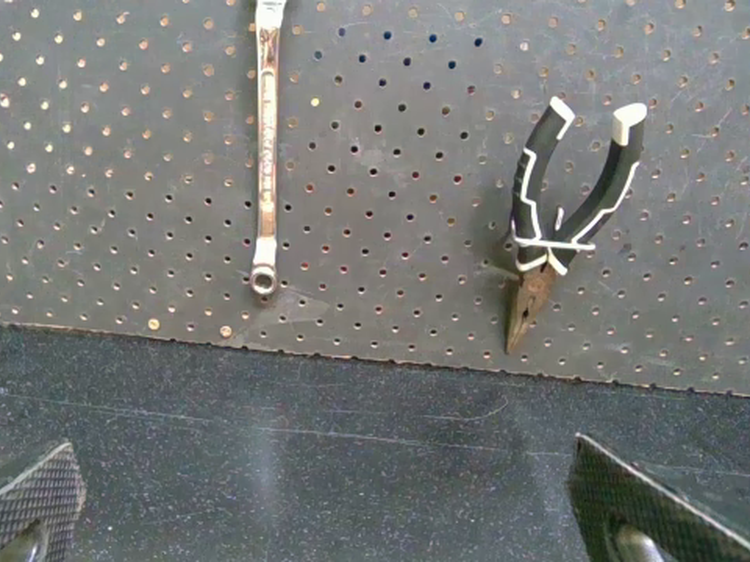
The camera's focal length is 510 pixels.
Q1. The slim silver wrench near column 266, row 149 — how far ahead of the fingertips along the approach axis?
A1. ~23.7 centimeters

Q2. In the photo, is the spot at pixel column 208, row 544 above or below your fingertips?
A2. below

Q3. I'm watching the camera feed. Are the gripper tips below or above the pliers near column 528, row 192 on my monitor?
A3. below

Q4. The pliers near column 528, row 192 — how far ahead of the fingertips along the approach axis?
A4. ~20.2 centimeters

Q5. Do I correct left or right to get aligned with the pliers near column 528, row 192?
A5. right

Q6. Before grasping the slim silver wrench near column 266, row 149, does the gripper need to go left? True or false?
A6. true

